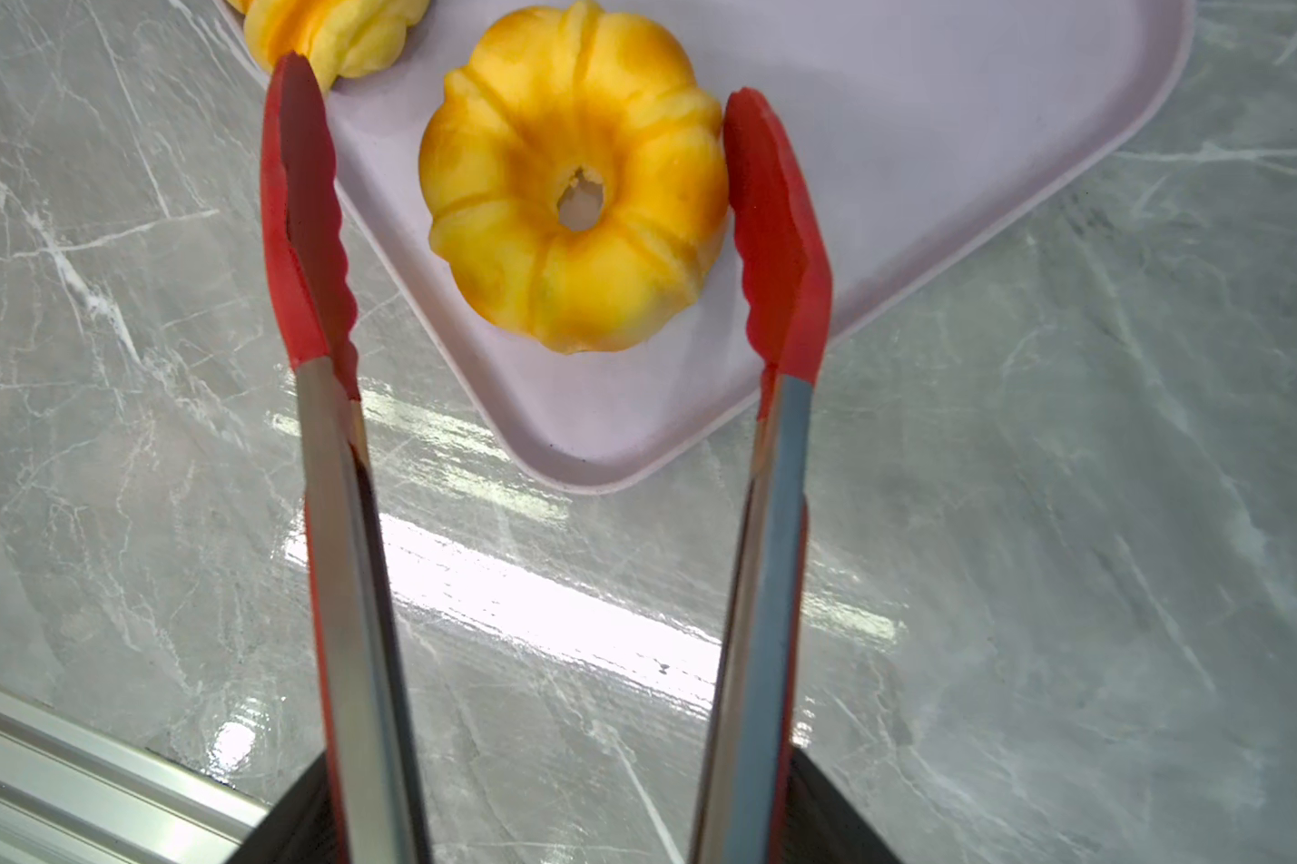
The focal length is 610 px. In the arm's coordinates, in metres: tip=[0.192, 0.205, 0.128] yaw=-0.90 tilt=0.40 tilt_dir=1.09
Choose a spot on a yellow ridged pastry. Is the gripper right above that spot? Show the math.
Yellow ridged pastry: at (573, 97)
Spot straight below the gripper: (626, 555)
Offset right in the picture ~ -0.012 m
Offset up in the picture ~ 0.123 m
Picture right, in the arm's axes = (cos(yaw), sin(yaw)) = (cos(-0.90), sin(-0.90)) = (0.622, -0.783)
Picture up, in the arm's axes = (-sin(yaw), cos(yaw)) = (0.783, 0.622)
Move = offset right * picture right + offset up * picture up = -0.012 * (0.622, -0.783) + 0.123 * (0.783, 0.622) = (0.089, 0.086) m
Goal = tip + move = (0.192, 0.205) + (0.089, 0.086) = (0.281, 0.291) m
Distance to move = sqrt(0.089**2 + 0.086**2) = 0.124 m
Lined up (within 0.02 m)? 0.124 >= 0.02, so no
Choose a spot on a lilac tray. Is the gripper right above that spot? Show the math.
Lilac tray: at (959, 41)
Spot straight below the gripper: (626, 555)
Offset right in the picture ~ 0.095 m
Offset up in the picture ~ 0.148 m
Picture right, in the arm's axes = (cos(yaw), sin(yaw)) = (cos(-0.90), sin(-0.90)) = (0.622, -0.783)
Picture up, in the arm's axes = (-sin(yaw), cos(yaw)) = (0.783, 0.622)
Move = offset right * picture right + offset up * picture up = 0.095 * (0.622, -0.783) + 0.148 * (0.783, 0.622) = (0.175, 0.018) m
Goal = tip + move = (0.192, 0.205) + (0.175, 0.018) = (0.367, 0.223) m
Distance to move = sqrt(0.175**2 + 0.018**2) = 0.176 m
Lined up (within 0.02 m)? 0.176 >= 0.02, so no
